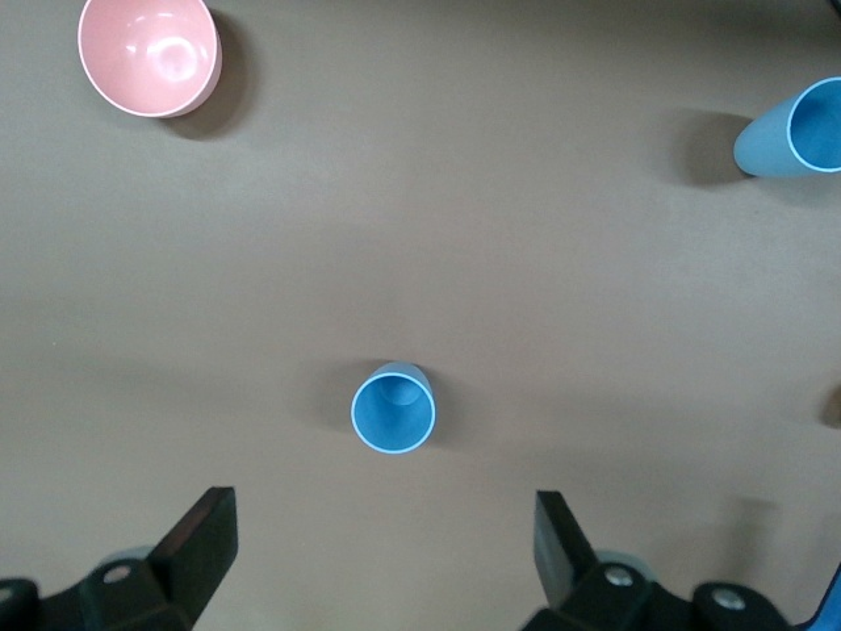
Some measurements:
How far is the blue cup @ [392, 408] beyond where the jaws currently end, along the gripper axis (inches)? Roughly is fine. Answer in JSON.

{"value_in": 16}

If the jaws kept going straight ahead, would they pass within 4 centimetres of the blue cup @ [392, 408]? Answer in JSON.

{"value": false}

